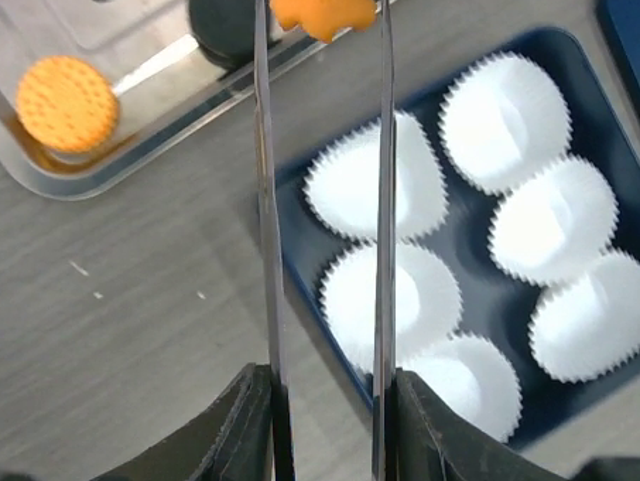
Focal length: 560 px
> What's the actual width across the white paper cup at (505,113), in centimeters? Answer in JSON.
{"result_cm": 7.3}
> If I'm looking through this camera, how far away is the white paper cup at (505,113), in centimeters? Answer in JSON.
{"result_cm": 31.6}
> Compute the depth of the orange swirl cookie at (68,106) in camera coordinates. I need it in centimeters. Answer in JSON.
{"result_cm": 28.5}
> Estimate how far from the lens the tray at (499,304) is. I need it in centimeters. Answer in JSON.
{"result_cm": 33.3}
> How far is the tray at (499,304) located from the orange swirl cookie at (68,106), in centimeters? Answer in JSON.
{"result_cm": 26.2}
